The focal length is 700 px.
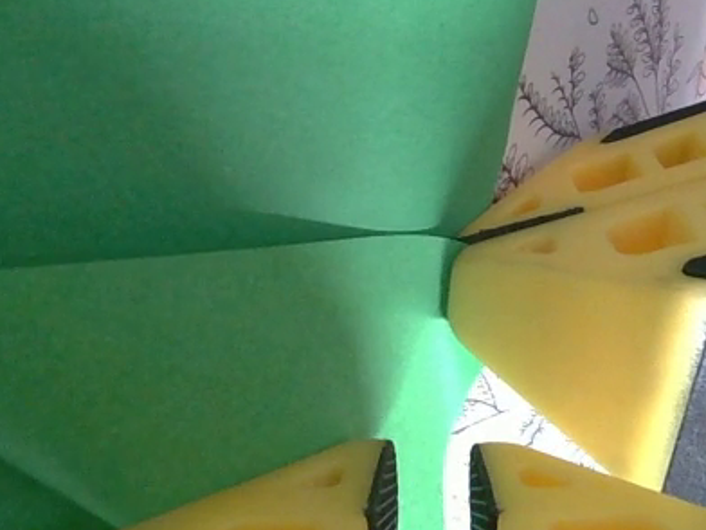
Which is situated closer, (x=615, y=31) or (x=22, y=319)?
(x=22, y=319)

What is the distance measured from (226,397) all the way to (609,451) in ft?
0.167

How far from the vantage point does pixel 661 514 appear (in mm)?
68

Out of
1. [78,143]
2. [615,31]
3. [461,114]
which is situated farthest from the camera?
[615,31]

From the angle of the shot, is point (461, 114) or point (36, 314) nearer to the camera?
point (36, 314)

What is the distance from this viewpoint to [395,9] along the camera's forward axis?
8.4 cm

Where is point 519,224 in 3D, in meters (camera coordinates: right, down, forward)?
(0.025, -0.006, 0.105)

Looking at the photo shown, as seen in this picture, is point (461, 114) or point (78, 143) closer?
point (78, 143)

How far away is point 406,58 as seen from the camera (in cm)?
8.9

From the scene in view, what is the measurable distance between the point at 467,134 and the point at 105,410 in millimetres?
61

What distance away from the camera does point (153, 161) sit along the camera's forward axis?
0.070 m

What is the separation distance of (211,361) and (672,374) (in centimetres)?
5.4

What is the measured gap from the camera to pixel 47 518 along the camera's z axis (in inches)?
2.88

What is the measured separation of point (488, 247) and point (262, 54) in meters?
0.046

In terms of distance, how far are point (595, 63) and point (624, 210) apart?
0.043 meters

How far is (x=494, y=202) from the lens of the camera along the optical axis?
0.117 meters

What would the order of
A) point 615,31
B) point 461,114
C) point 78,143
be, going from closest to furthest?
point 78,143
point 461,114
point 615,31

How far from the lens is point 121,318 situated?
7.2 centimetres

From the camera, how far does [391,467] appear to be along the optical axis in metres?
0.094

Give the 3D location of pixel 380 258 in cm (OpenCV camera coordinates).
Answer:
(0.4, -0.1, 9.6)

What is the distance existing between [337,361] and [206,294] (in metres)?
0.024

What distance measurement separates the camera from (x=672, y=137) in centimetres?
11.1

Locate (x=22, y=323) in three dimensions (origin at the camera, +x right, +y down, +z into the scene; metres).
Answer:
(-0.029, 0.005, 0.066)
